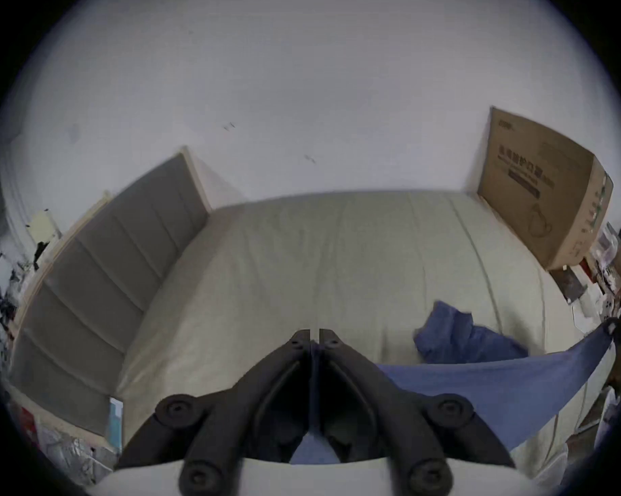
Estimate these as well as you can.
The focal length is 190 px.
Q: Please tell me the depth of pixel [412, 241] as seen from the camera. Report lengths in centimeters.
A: That's 56.3 centimeters.
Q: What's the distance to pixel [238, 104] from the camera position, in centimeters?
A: Close to 63.5 centimeters.
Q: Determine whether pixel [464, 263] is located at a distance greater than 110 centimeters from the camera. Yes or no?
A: No
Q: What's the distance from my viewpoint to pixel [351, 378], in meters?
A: The depth is 0.064 meters.
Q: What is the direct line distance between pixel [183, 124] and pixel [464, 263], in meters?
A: About 1.268 meters, straight-line.
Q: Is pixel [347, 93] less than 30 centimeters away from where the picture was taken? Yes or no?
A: No
